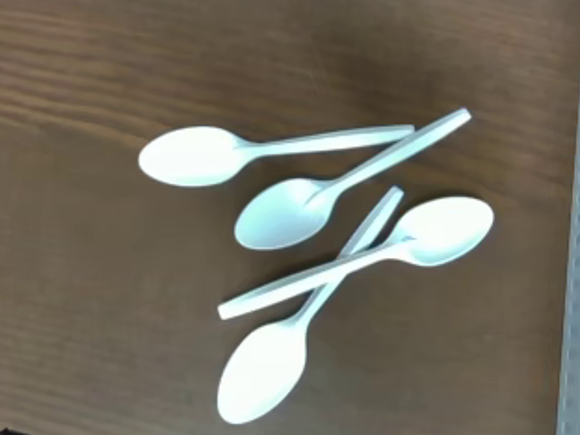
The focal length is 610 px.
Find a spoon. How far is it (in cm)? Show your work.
Location: (445, 225)
Edge pixels: (222, 304), (492, 214)
Size in the image = sqrt((492 - 222)**2 + (304 - 214)**2) = 285 px
Real size ~ 16.7 cm
Depth = focal length * real size / size in the image = 610 * 16.7 / 285 = 35.7 cm
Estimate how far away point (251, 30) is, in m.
0.392
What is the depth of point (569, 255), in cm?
36.5
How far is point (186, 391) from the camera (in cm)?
33.9
